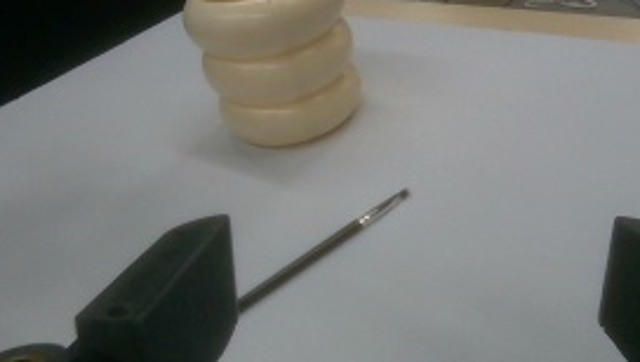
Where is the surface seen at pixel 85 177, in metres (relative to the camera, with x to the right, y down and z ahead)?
(-0.164, -0.002, 0.380)

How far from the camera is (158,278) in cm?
7.6

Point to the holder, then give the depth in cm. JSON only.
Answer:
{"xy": [278, 52], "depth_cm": 31.6}

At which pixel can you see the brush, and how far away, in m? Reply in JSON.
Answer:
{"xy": [328, 247], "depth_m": 0.272}

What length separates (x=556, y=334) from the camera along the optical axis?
20.1cm

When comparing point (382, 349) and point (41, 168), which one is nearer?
point (382, 349)

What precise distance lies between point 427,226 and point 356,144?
0.095 metres

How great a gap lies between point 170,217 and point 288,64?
118 mm

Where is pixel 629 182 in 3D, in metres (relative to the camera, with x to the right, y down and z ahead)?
(0.166, 0.000, 0.259)

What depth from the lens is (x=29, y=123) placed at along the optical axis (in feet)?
1.547

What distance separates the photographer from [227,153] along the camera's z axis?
36.7 centimetres

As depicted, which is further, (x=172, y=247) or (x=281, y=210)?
(x=281, y=210)

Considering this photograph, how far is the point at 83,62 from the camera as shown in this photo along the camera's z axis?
61.6cm

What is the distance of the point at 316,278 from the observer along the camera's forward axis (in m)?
0.257

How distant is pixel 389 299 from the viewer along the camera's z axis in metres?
0.236

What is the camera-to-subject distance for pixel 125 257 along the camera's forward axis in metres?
0.301

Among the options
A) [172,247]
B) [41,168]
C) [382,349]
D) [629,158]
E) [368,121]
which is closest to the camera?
[172,247]

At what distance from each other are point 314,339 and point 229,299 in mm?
143

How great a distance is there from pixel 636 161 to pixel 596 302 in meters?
0.106
